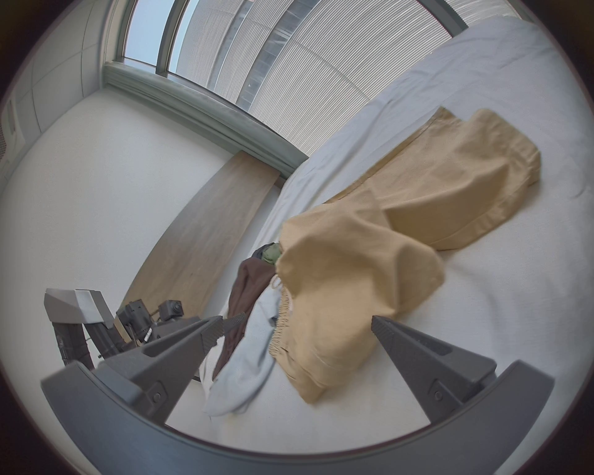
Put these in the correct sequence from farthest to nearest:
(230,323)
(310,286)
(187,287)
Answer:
(187,287) → (230,323) → (310,286)

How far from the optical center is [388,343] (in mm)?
69

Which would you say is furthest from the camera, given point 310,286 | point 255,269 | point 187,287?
point 187,287

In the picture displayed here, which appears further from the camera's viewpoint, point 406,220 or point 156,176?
point 156,176

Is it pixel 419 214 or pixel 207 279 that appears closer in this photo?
pixel 419 214

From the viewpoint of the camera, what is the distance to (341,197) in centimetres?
34.5

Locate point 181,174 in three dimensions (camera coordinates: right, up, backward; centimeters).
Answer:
(-78.3, 43.6, -89.7)

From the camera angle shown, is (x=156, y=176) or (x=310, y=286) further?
(x=156, y=176)

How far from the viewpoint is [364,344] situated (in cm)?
10.6

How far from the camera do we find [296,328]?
17.1 centimetres

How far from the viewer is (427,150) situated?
0.175 m

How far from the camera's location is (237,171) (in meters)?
1.096

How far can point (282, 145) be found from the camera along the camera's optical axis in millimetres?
1045

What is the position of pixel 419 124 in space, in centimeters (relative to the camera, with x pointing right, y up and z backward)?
(23.6, 21.8, -21.6)

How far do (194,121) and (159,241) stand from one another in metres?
0.998

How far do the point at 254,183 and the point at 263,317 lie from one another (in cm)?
102.8

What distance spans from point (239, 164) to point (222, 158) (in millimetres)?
160

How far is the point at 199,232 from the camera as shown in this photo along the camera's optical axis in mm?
828

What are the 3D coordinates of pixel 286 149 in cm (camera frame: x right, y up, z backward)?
(-6.9, 64.2, -106.0)

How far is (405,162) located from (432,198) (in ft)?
0.491

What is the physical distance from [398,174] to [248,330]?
407 millimetres

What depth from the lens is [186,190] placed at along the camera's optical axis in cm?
88.6

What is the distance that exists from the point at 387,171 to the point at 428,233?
17.5 cm
